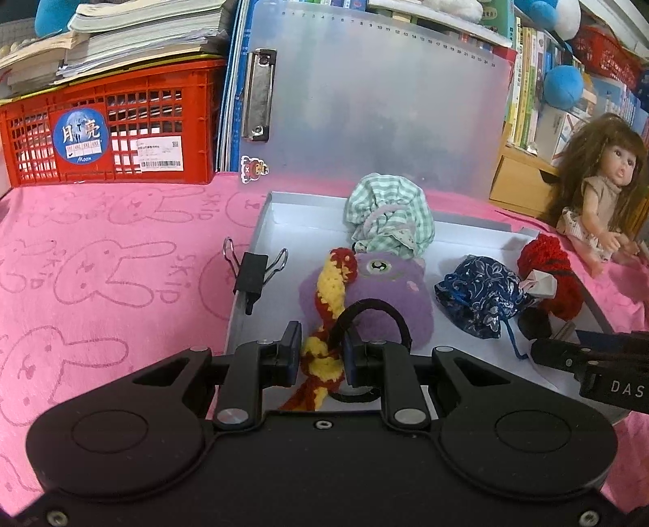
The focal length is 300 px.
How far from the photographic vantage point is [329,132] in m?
0.314

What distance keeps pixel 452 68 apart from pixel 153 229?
0.365 metres

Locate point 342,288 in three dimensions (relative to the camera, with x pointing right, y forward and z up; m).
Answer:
(0.010, 0.154, -0.016)

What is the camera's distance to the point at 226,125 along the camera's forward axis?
31.3 centimetres

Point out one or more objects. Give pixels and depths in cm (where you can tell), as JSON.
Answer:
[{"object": "black binder clip", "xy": [253, 275], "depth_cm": 16.9}, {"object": "white tray", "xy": [239, 313], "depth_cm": 15.5}, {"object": "red crate", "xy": [113, 133], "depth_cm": 27.7}, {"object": "translucent clipboard", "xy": [385, 101], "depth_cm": 30.5}, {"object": "purple plush", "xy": [385, 296]}]

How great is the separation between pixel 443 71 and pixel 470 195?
0.165m

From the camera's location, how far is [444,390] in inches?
3.05

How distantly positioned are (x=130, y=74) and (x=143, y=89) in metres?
0.025

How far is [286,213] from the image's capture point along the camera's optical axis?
25.7 cm

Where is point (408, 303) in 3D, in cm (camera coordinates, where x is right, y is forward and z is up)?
(4.7, 16.1, -2.6)

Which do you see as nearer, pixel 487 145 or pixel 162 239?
pixel 162 239

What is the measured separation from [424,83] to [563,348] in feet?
0.992

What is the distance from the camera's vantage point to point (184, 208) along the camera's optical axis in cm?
27.7

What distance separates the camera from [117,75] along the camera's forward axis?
22.6cm

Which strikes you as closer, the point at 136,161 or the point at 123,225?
the point at 123,225

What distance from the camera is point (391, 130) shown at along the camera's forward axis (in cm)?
32.4

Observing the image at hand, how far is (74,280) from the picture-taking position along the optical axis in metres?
0.178

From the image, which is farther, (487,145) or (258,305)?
(487,145)
